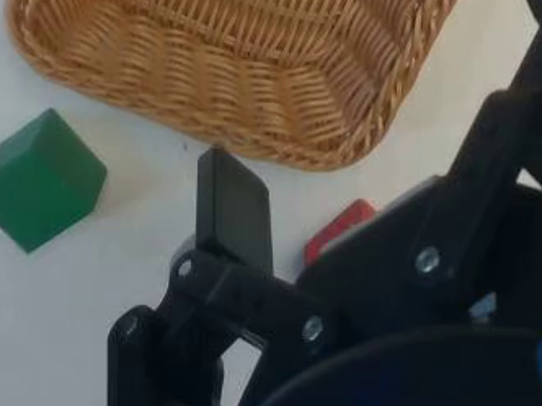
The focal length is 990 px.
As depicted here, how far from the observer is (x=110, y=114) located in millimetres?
560

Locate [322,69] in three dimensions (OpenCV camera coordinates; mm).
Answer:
(27, -71, 525)

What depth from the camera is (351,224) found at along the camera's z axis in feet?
1.865

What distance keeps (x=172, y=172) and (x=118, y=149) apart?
34mm

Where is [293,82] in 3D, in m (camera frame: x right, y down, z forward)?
(0.012, -0.064, 0.524)

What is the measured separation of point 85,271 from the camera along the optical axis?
61.3 cm

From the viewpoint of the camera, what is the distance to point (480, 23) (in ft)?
1.727

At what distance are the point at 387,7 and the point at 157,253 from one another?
0.707 feet

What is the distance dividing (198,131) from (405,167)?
0.139 meters

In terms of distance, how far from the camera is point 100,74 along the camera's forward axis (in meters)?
0.478

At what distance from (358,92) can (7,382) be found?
32.2 cm

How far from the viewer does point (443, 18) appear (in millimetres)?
466

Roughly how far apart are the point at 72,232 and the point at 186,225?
70 millimetres

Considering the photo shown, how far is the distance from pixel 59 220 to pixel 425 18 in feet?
0.731

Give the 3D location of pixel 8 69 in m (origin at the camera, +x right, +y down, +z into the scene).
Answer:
(-0.145, -0.074, 0.548)

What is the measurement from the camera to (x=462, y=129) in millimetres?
558

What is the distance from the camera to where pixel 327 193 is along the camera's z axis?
580 mm

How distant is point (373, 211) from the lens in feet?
1.895
